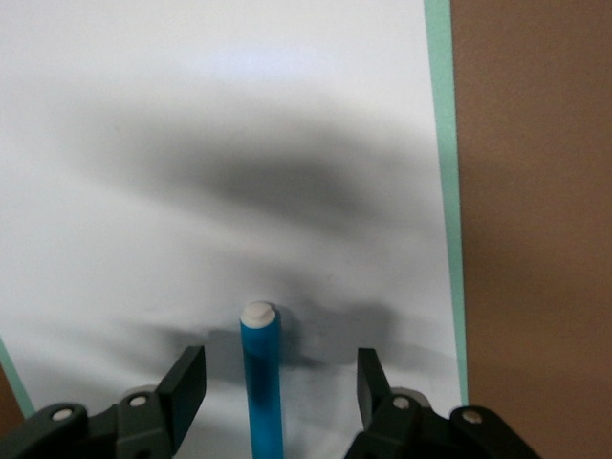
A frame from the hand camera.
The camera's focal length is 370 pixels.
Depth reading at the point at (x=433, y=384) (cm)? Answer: 17.9
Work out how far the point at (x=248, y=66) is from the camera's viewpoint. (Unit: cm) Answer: 14.1
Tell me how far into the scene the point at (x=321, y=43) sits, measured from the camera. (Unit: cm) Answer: 13.8
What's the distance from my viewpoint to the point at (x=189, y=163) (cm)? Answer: 15.0
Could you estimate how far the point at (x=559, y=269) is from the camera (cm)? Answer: 16.5
